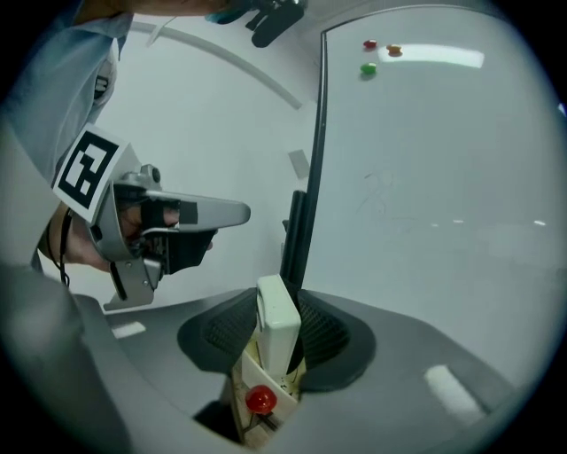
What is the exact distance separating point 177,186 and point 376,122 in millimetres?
764

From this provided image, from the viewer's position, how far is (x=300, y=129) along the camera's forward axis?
0.953 meters

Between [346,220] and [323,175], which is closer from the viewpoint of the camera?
[346,220]

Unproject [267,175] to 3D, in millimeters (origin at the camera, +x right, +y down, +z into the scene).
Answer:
(-111, -346, 880)

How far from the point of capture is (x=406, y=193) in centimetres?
11.1

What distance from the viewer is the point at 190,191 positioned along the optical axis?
0.591 m

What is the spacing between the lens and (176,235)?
12.1cm

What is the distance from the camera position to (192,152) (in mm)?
565

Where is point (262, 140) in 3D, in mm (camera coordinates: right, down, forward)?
(-141, -582, 821)

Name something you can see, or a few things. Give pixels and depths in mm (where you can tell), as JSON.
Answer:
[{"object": "red-capped marker", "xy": [260, 400]}, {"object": "white eraser", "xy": [276, 326], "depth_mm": 84}]

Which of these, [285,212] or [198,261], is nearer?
[198,261]

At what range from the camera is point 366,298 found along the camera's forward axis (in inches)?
5.10

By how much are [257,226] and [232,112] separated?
0.756 m

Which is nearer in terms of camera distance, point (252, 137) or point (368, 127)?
point (368, 127)

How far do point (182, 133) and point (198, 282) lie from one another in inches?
31.55

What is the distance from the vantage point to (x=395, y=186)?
11.8 cm

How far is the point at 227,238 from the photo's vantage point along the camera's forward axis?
2.452ft

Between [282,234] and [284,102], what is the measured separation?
111.1cm
